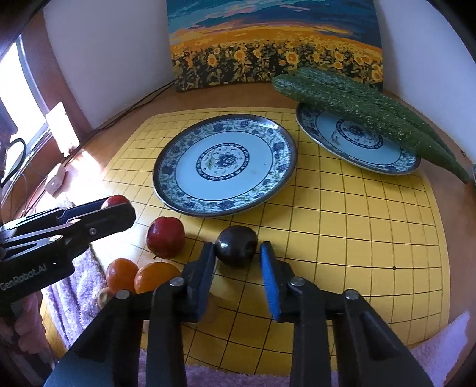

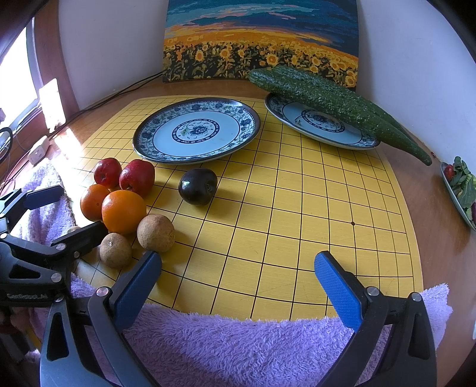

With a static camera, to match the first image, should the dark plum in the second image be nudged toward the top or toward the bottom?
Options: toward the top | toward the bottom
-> toward the bottom
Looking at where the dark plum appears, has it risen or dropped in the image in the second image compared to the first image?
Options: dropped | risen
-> risen
